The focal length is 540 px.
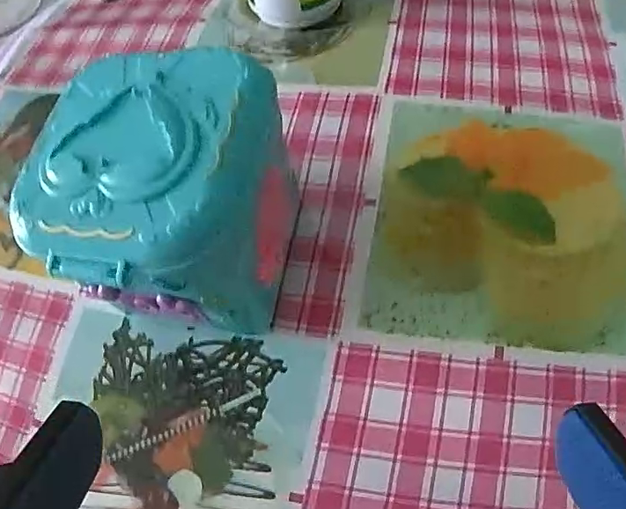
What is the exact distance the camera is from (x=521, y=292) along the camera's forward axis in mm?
202

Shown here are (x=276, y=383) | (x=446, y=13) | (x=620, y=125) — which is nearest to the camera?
(x=276, y=383)

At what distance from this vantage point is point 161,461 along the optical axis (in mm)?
191

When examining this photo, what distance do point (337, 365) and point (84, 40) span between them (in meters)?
0.275

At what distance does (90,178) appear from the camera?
0.149 metres

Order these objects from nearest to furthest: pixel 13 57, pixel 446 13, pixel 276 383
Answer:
pixel 276 383, pixel 446 13, pixel 13 57

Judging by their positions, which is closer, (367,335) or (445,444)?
(445,444)

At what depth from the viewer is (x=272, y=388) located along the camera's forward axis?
201 millimetres

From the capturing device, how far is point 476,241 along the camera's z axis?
215 millimetres

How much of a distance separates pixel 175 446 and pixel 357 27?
23.9 centimetres

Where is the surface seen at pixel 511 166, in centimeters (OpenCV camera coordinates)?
(8.9, -3.9, 22.8)

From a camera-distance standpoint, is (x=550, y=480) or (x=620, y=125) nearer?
(x=550, y=480)

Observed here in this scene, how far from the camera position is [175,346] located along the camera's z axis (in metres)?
0.217

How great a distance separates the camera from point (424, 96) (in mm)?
255

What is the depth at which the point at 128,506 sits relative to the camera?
0.181m

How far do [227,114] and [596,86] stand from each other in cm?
20.0

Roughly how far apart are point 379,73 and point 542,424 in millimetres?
187

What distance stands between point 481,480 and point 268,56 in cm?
23.8

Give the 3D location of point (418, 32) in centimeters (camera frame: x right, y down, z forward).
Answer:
(5.9, -12.4, 28.1)

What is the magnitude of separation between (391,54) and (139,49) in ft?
0.510

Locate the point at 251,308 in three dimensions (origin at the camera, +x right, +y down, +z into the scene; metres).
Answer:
(-0.022, 0.019, 0.190)

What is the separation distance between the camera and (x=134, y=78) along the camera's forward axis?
16.8 cm

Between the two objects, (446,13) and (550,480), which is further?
(446,13)
